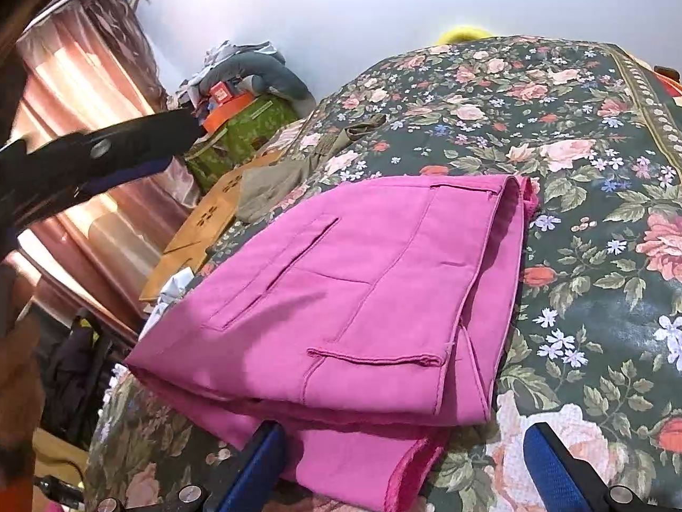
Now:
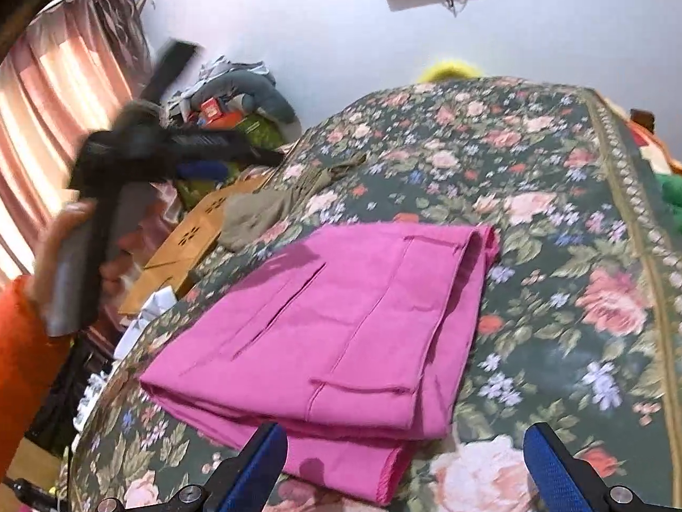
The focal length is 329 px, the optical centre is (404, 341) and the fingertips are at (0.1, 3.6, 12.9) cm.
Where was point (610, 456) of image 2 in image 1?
out of view
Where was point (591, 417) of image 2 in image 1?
[667, 380]
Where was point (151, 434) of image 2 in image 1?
[153, 420]
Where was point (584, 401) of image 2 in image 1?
[658, 361]
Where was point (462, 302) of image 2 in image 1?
[500, 257]
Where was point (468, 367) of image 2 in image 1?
[515, 329]
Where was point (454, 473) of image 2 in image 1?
[515, 452]
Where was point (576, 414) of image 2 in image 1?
[650, 377]
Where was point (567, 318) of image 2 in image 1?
[629, 266]
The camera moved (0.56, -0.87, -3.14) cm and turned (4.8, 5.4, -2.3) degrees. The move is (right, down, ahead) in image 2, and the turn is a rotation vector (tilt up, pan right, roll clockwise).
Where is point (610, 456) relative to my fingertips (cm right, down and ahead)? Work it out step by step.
In image 1: out of view, so can't triangulate
Depth ≈ 12.7 cm
Right of the camera ≈ 9.8 cm
Down from the camera ≈ 5.5 cm
From the fingertips = (right, down, depth) - fingertips = (9.8, 5.5, 12.7) - (0.1, 3.6, 12.9) = (9.7, 1.9, -0.2) cm
Would closing now pinch that exact spot? no
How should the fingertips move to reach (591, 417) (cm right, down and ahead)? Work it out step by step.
In image 1: (667, 380)
Lens distortion: too large to triangulate
Depth ≈ 14.7 cm
Right of the camera ≈ 9.7 cm
Down from the camera ≈ 3.9 cm
From the fingertips = (right, down, depth) - fingertips = (9.7, 3.9, 14.7) - (0.1, 3.6, 12.9) = (9.6, 0.3, 1.8) cm
Would closing now pinch that exact spot? no
